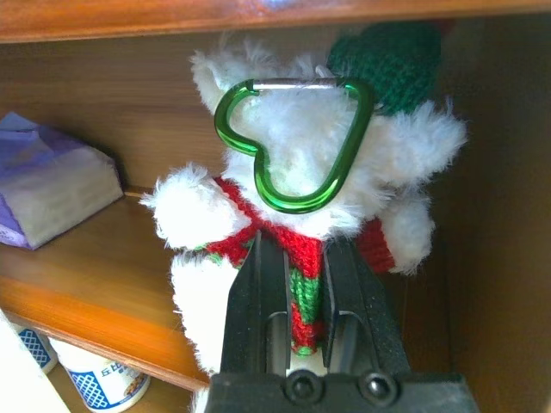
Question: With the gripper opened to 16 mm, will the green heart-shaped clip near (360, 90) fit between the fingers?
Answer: no

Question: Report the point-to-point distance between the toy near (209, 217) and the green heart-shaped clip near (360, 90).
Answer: 53 mm

